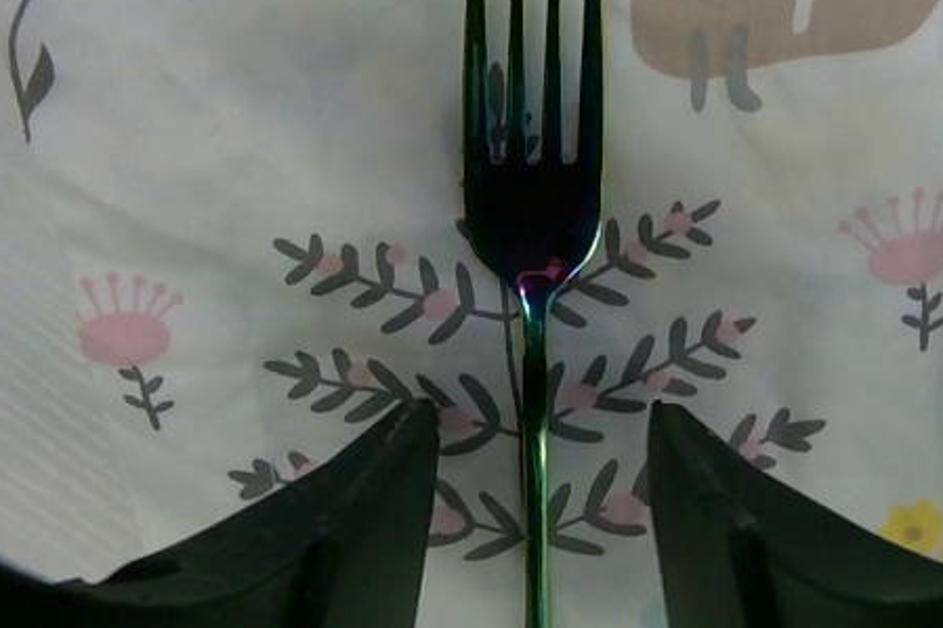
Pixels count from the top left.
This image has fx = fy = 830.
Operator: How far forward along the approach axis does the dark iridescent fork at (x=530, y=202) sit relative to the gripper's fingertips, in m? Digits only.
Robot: 0.020
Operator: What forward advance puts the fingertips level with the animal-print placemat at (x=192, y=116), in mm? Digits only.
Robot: 29
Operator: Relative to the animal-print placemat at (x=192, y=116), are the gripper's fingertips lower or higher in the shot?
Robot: lower
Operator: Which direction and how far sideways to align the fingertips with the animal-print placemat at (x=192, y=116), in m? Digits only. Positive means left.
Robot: 0.057
